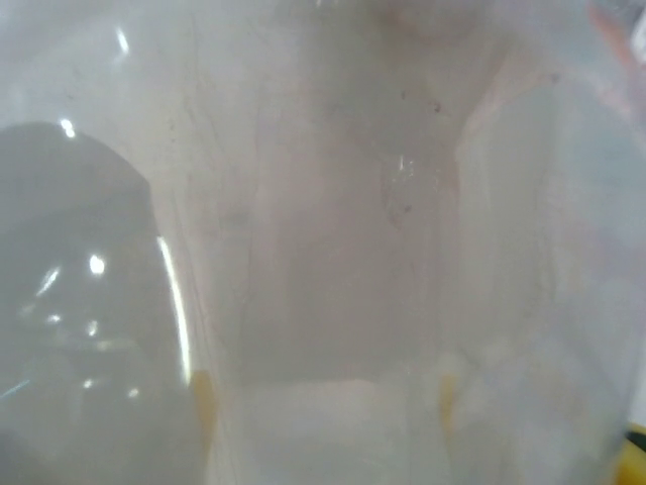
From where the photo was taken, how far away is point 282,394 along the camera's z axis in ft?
0.524

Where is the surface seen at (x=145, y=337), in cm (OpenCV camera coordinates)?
(-6.1, 3.3, 13.9)

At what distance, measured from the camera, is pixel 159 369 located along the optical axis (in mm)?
140

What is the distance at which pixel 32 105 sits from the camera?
11.9 cm

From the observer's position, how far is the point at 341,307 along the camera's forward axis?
0.166m

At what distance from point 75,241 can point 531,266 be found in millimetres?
200

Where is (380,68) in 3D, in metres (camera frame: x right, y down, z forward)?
(0.024, -0.069, 0.156)

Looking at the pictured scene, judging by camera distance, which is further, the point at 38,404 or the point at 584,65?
the point at 584,65

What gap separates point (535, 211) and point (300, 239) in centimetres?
12.4

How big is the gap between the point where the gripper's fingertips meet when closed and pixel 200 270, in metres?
0.071

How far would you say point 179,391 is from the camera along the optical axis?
5.60 inches

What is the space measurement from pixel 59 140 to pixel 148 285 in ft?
0.176

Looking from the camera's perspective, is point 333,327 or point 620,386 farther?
point 620,386

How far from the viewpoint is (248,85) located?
14.0 centimetres

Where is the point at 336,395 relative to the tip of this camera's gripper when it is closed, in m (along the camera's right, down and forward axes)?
(0.006, 0.029, 0.074)

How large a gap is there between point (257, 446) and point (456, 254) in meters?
0.118

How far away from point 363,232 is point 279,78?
2.67 inches

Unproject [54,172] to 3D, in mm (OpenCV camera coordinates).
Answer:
(-82, -22, 122)

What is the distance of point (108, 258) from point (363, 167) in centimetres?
9.9

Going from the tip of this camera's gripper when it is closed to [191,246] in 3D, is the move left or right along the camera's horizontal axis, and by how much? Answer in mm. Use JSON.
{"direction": "left", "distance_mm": 46}

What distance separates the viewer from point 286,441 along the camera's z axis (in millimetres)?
157

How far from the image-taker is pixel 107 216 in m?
0.129

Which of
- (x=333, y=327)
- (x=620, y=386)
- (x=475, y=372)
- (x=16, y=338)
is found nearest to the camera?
(x=16, y=338)

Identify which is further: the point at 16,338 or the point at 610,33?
the point at 610,33

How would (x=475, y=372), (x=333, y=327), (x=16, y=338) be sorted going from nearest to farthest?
(x=16, y=338)
(x=333, y=327)
(x=475, y=372)

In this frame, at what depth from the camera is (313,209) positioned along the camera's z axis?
15.4cm

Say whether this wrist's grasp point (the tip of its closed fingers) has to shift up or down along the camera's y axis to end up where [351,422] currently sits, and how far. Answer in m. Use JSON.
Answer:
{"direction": "down", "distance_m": 0.041}
